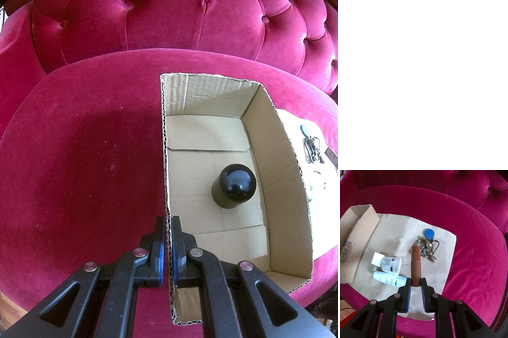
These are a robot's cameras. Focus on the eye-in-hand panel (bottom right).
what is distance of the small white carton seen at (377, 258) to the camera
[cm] 15.7 centimetres or so.
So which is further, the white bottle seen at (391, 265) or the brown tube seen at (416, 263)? The white bottle is deeper.
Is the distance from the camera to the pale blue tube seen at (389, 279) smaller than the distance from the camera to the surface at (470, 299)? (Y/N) Y.
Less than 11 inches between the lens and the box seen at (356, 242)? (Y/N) Y.
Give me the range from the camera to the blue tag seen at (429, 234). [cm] It's roughly 20.3 centimetres from the lens.
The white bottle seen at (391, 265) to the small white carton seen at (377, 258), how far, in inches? Somewhere around 1.7 inches.
